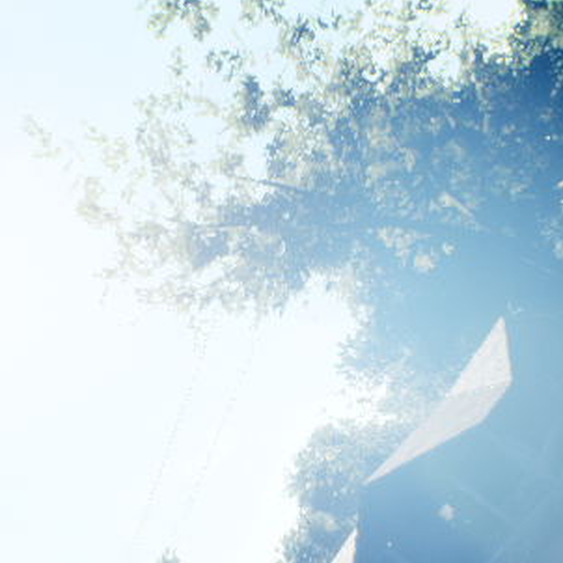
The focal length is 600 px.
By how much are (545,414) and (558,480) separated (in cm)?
501

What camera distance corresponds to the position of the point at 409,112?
17423mm

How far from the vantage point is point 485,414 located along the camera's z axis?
2098 cm

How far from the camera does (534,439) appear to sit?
25.1 metres

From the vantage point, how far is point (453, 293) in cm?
4469

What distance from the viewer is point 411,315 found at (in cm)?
4302

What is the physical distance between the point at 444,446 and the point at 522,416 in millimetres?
5359

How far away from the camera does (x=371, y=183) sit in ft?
83.6

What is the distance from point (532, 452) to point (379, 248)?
1962 centimetres

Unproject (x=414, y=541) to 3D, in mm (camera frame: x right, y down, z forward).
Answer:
(7064, 13735, 29262)

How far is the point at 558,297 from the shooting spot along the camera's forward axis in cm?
4623

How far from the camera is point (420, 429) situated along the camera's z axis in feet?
90.5

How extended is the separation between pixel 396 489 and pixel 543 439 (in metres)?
7.01

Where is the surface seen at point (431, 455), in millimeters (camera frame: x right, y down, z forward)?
(5961, 6968, 22444)

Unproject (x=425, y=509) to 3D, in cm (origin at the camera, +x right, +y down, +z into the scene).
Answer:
(742, 1172, 2859)

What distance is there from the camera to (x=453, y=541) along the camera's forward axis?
28022 millimetres
